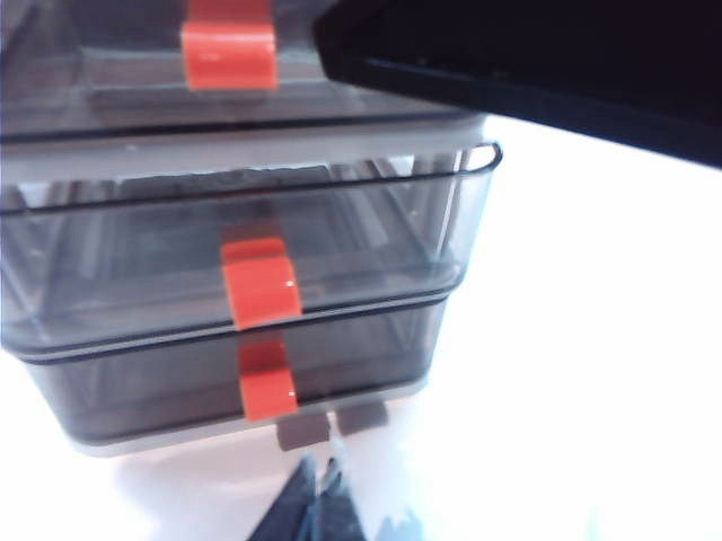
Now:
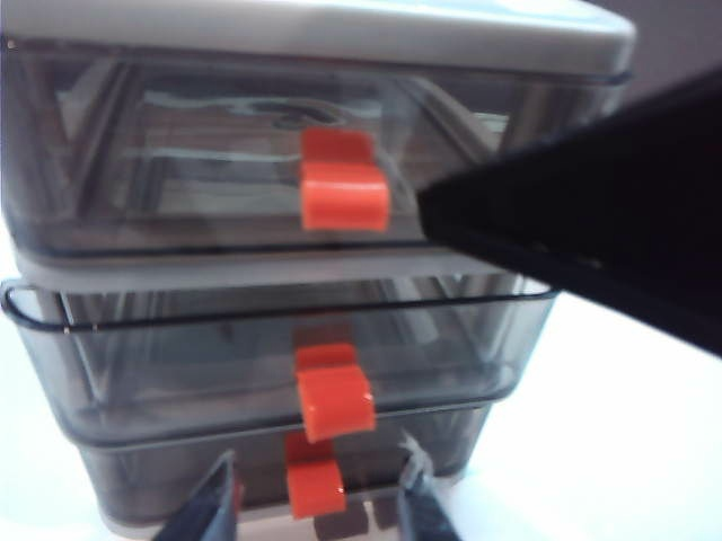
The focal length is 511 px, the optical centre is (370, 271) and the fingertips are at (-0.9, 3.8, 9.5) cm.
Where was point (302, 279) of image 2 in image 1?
[220, 165]
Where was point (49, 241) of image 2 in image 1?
out of view
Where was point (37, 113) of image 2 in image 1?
out of view
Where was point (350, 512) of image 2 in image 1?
[312, 421]
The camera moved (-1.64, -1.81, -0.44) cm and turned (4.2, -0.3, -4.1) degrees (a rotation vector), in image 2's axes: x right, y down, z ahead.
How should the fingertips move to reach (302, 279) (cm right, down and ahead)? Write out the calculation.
Same point in image 1: (220, 165)
Lens distortion: small
Corrected for the turn = (220, 165) rotated by (-4.2, 0.3, 4.1) degrees = (231, 194)
Parallax in y = 194 - 279 = -85 px
Pixels from centre = 194 - 271 = -77 px
Depth = (focal length * move down - pixels from centre * move ahead) / parallax = (511 * (-1.81) - (-77) * (-0.44)) / (-85) = (-924.91 - 33.88) / (-85) = -958.79 / (-85) = 11.3 cm
Right of the camera = (x - centre x) * depth / focal length = (302 - 370) * 11.3 / 511 = -1.5 cm
Down from the camera = (y - centre y) * depth / focal length = (279 - 271) * 11.3 / 511 = 0.2 cm
Offset = (right, down, depth) - fingertips = (-1.5, 0.2, 11.3) - (-0.9, 3.8, 9.5) = (-0.6, -3.6, 1.8) cm
Between the fingers? no
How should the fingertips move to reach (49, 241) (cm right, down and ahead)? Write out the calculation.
Same point in image 1: out of view, so can't triangulate
Depth ~ 9.6 cm
Right of the camera = (x - centre x) * depth / focal length = (49 - 370) * 9.6 / 511 = -6.0 cm
Down from the camera = (y - centre y) * depth / focal length = (241 - 271) * 9.6 / 511 = -0.6 cm
Offset = (right, down, depth) - fingertips = (-6.0, -0.6, 9.6) - (-0.9, 3.8, 9.5) = (-5.1, -4.4, 0.1) cm
Between the fingers? no
